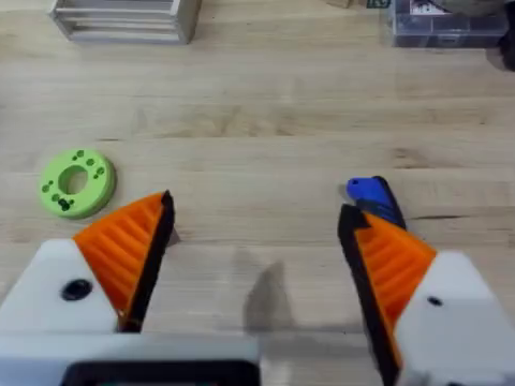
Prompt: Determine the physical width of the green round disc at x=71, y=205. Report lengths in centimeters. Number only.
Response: 9.1

